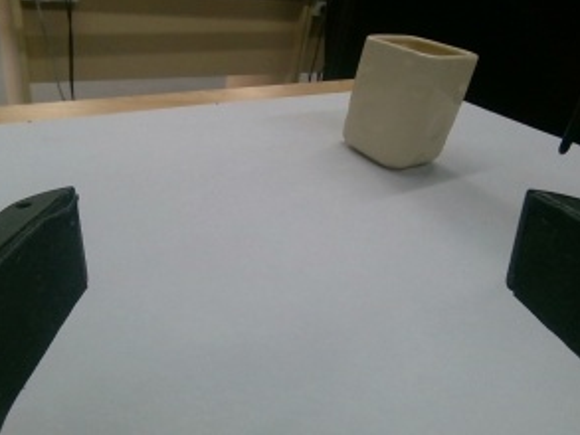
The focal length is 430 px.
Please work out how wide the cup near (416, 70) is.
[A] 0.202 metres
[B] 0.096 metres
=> B
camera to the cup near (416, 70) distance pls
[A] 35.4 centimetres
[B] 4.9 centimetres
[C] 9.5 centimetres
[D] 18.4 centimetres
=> A
